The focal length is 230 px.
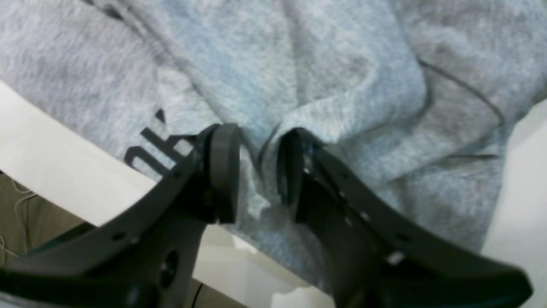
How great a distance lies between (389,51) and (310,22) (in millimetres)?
38

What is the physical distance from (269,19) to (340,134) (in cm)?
6.8

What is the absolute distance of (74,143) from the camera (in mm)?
142

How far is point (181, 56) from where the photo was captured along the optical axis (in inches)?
4.43

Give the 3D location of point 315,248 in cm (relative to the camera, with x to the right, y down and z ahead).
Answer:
(2.2, 5.0, 12.4)

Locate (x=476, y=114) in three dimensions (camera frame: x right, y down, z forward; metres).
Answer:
(0.091, -0.018, 0.104)

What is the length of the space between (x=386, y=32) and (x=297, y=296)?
0.156 metres

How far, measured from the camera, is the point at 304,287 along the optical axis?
0.484 ft

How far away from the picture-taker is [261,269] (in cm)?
14.7

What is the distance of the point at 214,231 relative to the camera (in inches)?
5.70

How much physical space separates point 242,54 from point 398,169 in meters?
0.093

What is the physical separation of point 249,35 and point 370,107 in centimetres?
6.8

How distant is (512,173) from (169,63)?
0.199m

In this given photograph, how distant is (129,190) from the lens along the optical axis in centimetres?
14.5

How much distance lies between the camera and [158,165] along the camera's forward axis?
0.129 m

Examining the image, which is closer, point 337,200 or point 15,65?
point 337,200

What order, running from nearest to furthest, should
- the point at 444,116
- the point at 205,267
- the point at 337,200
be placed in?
the point at 337,200, the point at 444,116, the point at 205,267

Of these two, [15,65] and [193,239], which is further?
[15,65]

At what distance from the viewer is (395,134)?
0.109 m

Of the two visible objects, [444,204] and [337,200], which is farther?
[444,204]

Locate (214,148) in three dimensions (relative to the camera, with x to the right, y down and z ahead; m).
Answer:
(-0.021, -0.002, 0.083)

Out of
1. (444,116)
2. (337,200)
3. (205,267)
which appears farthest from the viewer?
(205,267)

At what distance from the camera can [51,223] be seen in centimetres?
77.3
